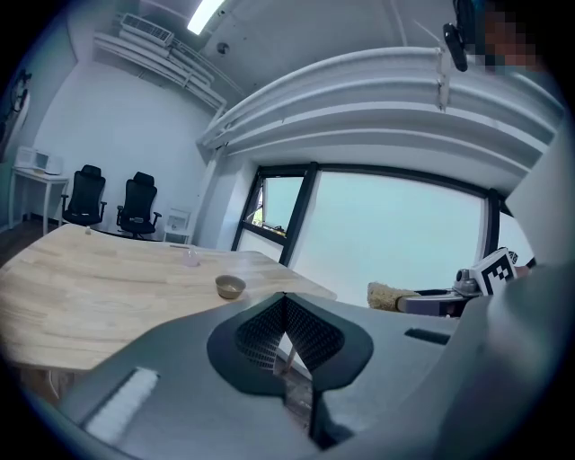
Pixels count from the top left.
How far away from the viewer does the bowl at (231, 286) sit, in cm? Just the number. 46.6
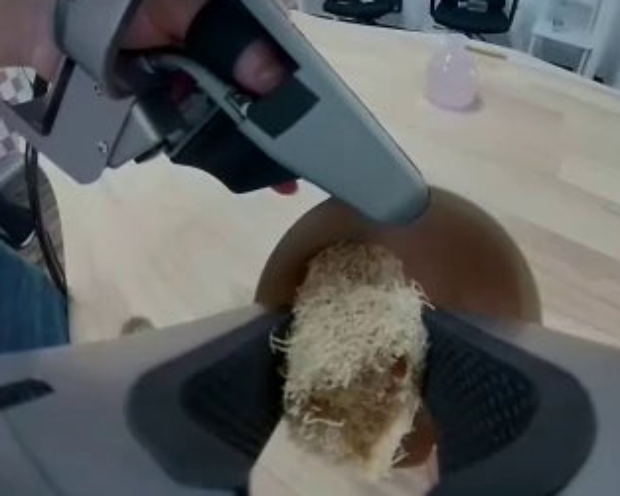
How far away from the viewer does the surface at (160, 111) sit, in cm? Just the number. 10.6
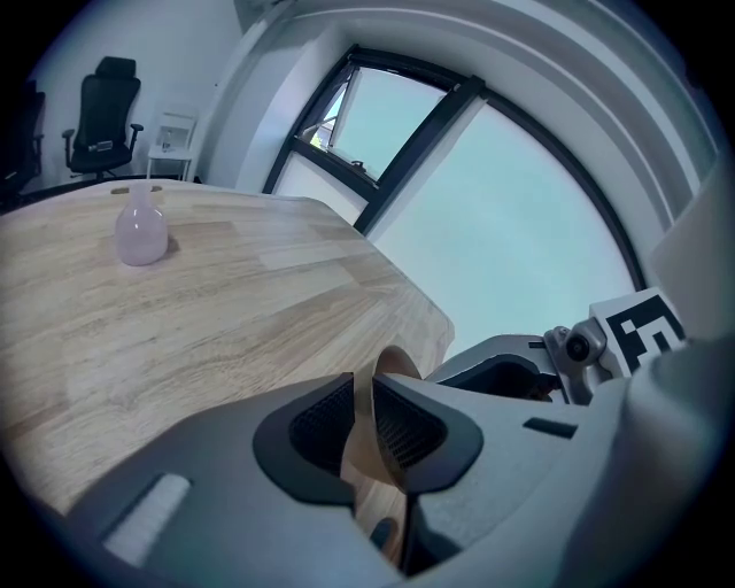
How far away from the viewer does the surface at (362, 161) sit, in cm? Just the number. 115.9
